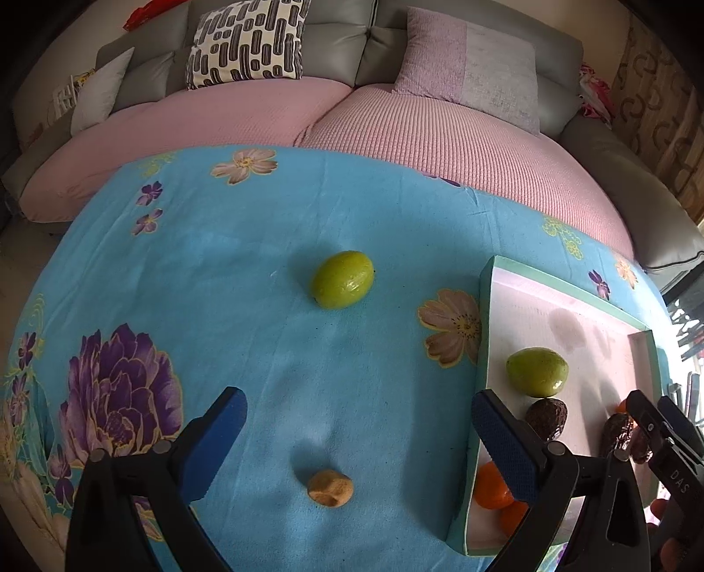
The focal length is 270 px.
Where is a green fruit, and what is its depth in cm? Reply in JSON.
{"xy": [343, 280], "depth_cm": 18.8}
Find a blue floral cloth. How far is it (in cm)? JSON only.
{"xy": [172, 295], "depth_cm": 19.6}
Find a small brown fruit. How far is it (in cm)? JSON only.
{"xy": [331, 489], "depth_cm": 12.9}
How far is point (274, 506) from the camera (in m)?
0.132
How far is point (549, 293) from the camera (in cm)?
22.1
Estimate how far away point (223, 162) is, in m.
0.289
